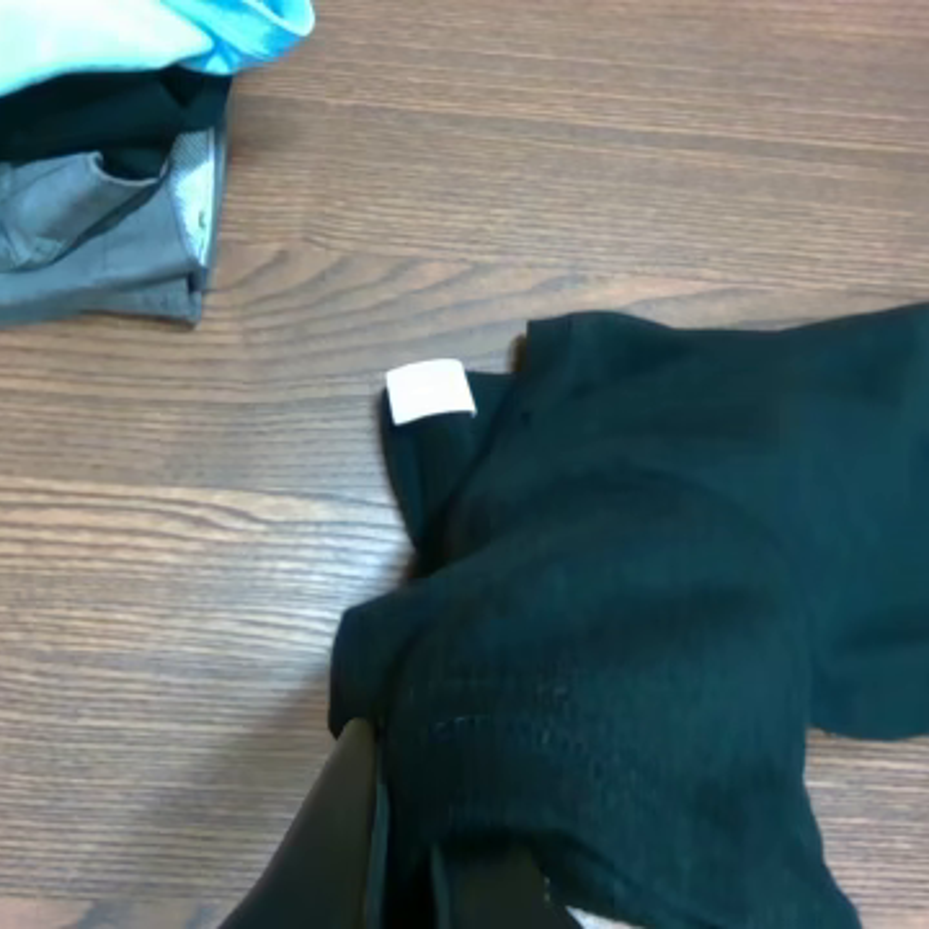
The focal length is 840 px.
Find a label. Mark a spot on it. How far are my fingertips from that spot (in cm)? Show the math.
Where the fingertips would meet: pixel (403, 763), depth ≈ 9.5 cm
Label: pixel (432, 390), depth ≈ 37.3 cm
Forward = object depth − fingertip depth = 37.3 − 9.5 = 27.8 cm
Right of the fingertips ≈ 1.0 cm
Down from the fingertips ≈ -6.8 cm
Straight-line distance = √(forward² + right² + down²) = √(27.8² + 1.0² + (-6.8)²) = 28.6 cm
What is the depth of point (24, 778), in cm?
32.1
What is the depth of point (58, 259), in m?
0.358
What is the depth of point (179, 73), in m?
0.337
